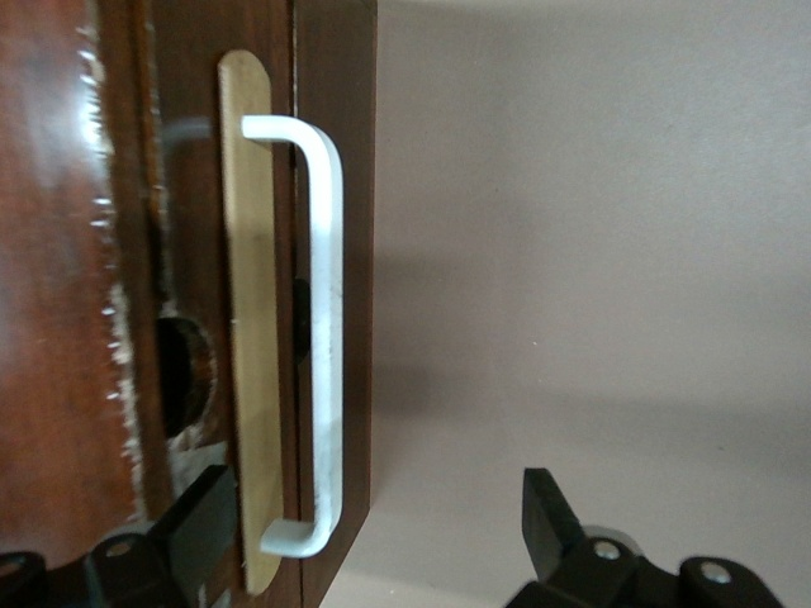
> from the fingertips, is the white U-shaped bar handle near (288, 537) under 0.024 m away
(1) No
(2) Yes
(1)
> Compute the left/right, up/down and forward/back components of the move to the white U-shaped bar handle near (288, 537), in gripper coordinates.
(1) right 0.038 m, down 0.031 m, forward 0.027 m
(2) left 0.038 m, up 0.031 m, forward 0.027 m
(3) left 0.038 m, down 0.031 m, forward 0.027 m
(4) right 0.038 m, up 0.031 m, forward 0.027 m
(3)
